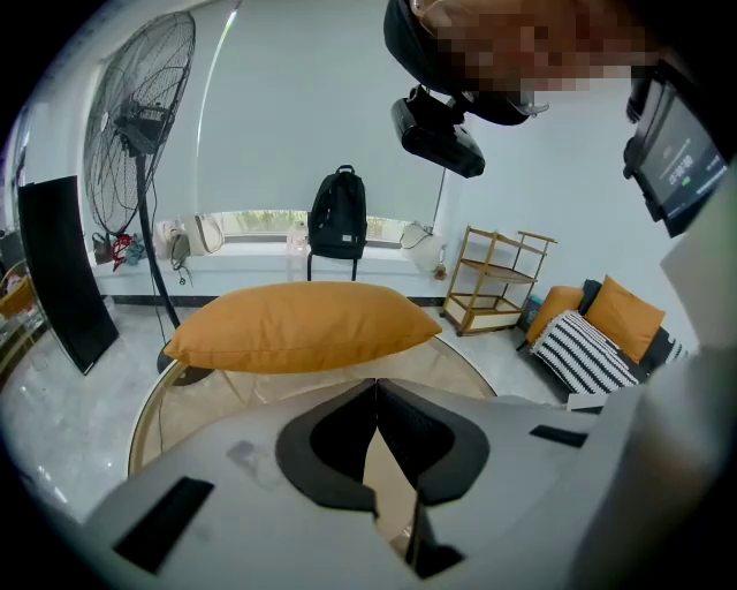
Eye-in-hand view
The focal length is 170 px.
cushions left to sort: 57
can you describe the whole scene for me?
it's a bright room with pale walls and a shiny floor, seen through a fisheye lens with a gripper at the bottom. a plump cushion sits in the middle, with a windowsill holding bags behind it and a wooden cart and a seat with pillows to the right. part of a person wearing some gear shows at the top, with their face pixelated.

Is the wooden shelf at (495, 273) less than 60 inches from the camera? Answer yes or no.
Yes

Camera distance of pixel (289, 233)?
37.2 inches

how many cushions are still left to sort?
57 cushions

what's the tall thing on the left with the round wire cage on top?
a standing fan

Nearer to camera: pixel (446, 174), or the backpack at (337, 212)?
The backpack at (337, 212)

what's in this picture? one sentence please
a wide-angle view from a gripper in a bright room, with an orange cushion just ahead and furniture along the walls behind it.

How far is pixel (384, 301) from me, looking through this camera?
9.5 inches

